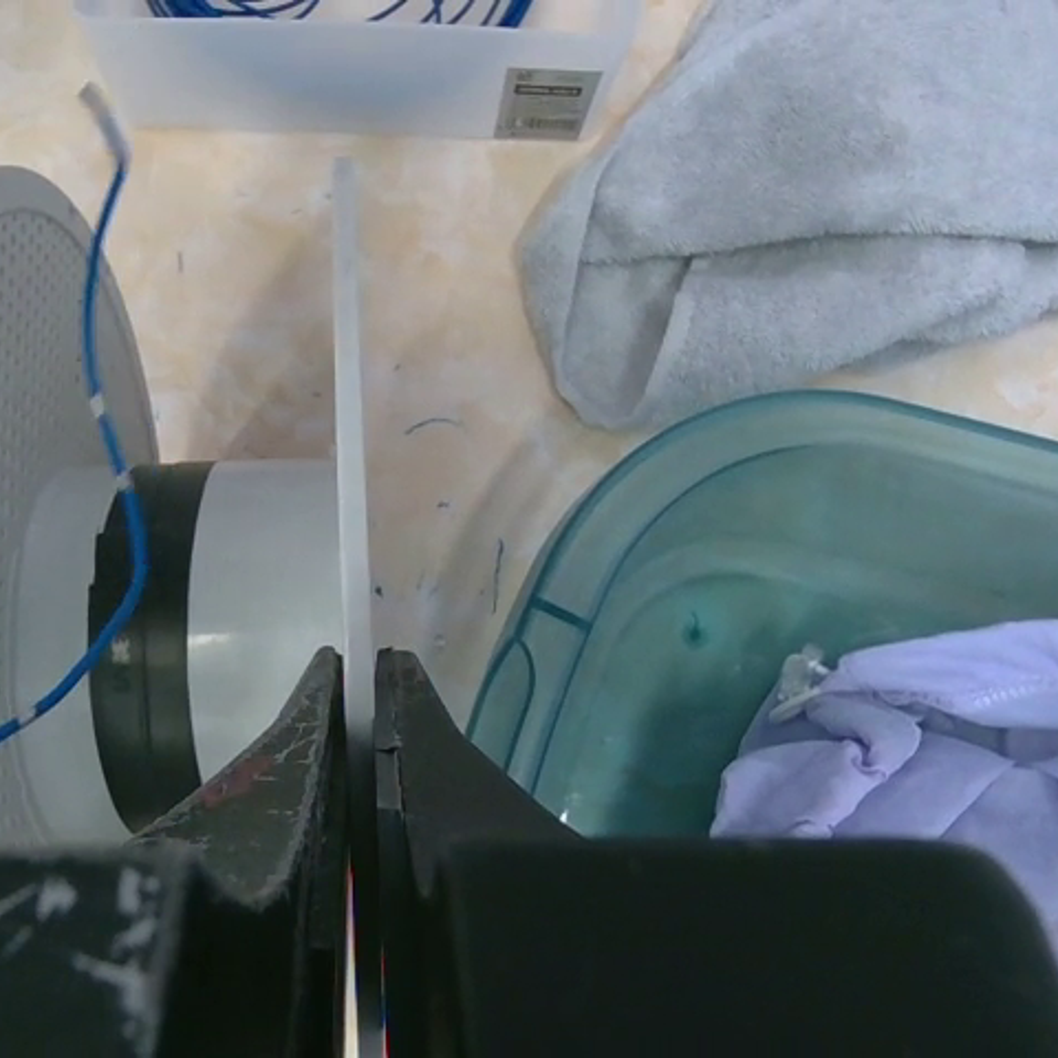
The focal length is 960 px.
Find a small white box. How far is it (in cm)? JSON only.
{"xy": [331, 71], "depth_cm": 30.0}
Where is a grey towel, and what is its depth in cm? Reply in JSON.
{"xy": [856, 197], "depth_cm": 28.6}
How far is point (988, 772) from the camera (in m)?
0.262
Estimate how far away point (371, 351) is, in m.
0.325
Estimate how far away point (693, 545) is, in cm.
30.0
